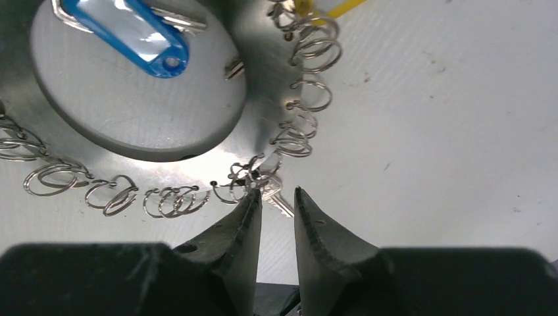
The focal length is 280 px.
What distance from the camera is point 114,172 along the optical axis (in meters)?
0.15

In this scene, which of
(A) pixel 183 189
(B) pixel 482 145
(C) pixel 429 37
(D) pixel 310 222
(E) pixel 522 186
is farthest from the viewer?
(E) pixel 522 186

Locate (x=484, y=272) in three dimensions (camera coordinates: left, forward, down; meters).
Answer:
(-0.022, 0.029, 0.012)

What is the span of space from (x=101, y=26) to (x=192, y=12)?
0.113 ft

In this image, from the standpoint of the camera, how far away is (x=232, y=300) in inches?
2.29

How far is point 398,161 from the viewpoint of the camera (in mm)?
193

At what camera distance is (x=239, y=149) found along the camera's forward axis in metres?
0.16

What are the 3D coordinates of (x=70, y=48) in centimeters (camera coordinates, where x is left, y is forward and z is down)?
(8.3, 11.3, -4.4)

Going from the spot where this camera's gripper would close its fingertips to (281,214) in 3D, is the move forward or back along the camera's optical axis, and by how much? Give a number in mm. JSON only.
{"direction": "forward", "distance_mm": 59}

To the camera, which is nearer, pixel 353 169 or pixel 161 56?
pixel 161 56

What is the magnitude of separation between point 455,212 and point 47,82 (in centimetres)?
30.0

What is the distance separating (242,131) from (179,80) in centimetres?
4.0

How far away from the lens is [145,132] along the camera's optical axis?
0.14 m

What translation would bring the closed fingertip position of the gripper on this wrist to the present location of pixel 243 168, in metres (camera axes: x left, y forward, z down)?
(0.018, 0.020, -0.011)

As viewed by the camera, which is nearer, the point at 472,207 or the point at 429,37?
the point at 429,37

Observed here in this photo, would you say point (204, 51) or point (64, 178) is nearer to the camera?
point (204, 51)

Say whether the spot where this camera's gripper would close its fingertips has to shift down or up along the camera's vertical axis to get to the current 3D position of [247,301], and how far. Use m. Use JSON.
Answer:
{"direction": "down", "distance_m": 0.026}

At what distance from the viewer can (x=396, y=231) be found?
0.25 m

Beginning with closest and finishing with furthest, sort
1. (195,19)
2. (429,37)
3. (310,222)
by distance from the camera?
(310,222), (195,19), (429,37)

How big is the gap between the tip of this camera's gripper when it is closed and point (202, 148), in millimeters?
45

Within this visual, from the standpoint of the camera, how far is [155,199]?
0.572ft

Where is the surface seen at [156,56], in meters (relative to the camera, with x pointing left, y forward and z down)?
(0.050, 0.119, -0.042)

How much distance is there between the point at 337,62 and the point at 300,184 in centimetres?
8.4

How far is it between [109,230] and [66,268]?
184 mm

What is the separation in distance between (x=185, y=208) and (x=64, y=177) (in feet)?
0.22

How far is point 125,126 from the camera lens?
0.14 meters

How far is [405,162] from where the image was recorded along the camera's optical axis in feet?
0.64
